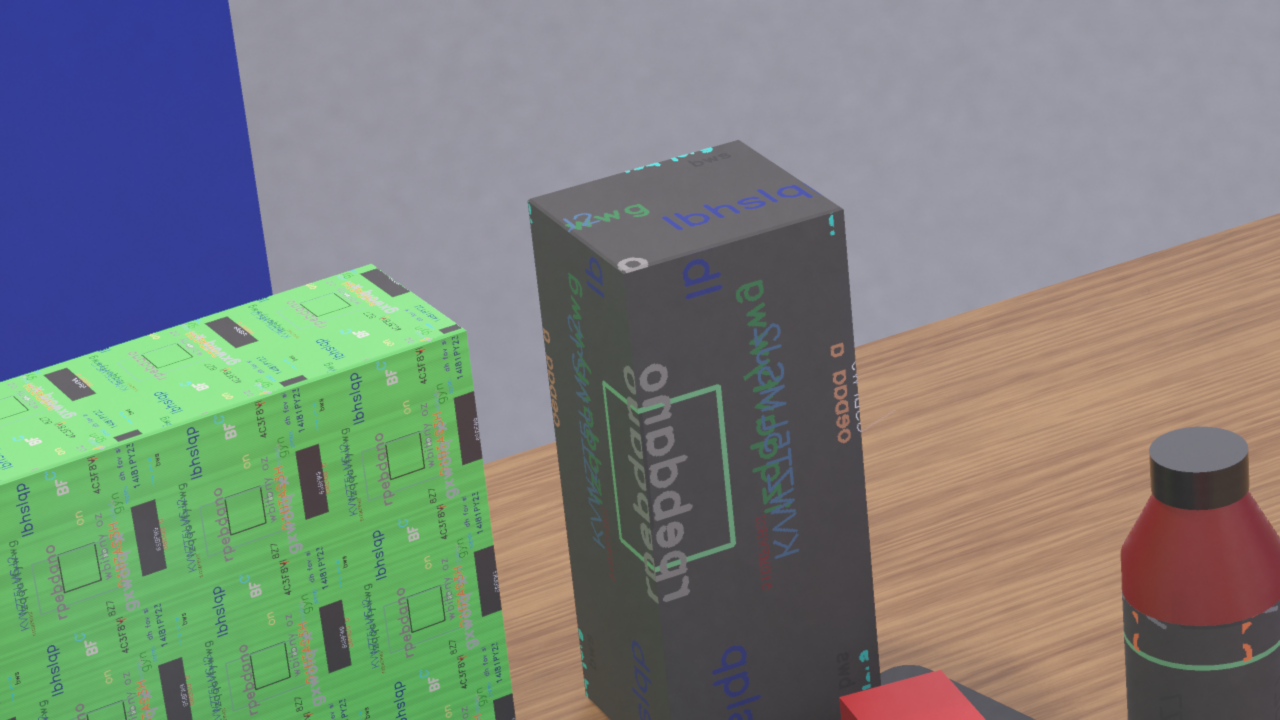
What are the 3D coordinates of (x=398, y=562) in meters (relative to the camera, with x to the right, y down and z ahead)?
(-0.070, 0.059, 1.117)

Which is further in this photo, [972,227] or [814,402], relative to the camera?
[972,227]

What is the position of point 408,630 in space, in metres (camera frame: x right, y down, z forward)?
(-0.068, 0.080, 1.127)

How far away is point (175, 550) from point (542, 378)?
2013mm

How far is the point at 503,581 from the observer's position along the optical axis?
4.515 ft

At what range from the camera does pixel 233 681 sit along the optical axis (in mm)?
1101

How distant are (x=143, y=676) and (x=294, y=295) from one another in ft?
0.410

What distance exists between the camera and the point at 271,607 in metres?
1.099

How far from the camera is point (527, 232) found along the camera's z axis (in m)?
3.354

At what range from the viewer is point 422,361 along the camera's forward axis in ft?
3.600

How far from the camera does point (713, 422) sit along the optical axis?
1194 millimetres

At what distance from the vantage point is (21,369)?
2.709m

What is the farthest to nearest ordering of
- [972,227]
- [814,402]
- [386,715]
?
[972,227] → [814,402] → [386,715]

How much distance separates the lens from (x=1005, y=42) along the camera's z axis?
3.649 metres

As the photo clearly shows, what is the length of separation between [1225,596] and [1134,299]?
0.389 metres

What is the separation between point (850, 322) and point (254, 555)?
8.66 inches
